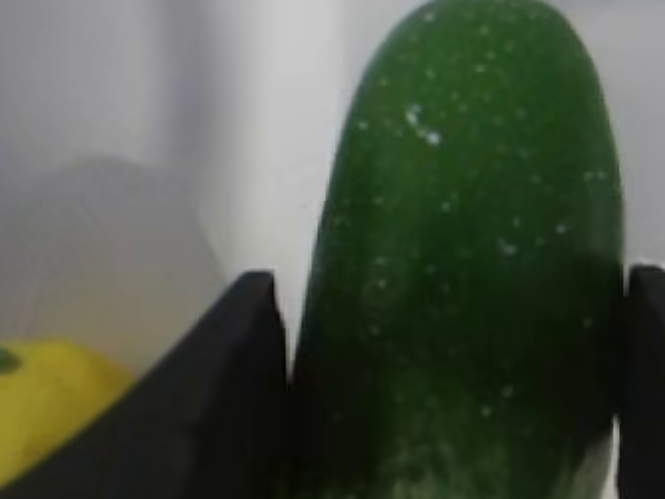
**Question:** Please report the distance between the lens and the cucumber at (461,348). (in cm) Tell me briefly.
**Answer:** The depth is 10.8 cm.

**Question:** Find the depth of pixel (664,472). (in cm) Tell me briefly.
**Answer:** Roughly 9.6 cm from the viewpoint.

**Question:** Find the distance between pixel (265,348) and the camera. (in cm) Tell me briefly.
**Answer:** It's 10.5 cm away.

**Question:** How much is the distance from pixel (265,348) to the cucumber at (461,348), in cm? Tell me briefly.
**Answer:** I'd say 2.1 cm.

**Question:** Say whether pixel (650,344) is located less than 20 cm from the camera that shot this.
**Answer:** yes

